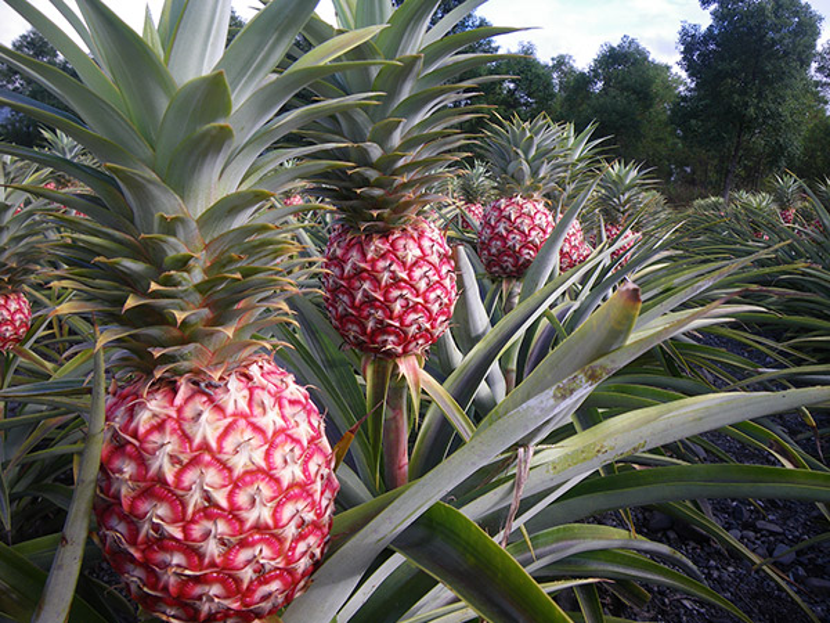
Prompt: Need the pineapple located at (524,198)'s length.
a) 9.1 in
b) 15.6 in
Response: a) 9.1 in

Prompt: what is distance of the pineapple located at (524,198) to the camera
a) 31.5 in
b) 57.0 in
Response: a) 31.5 in

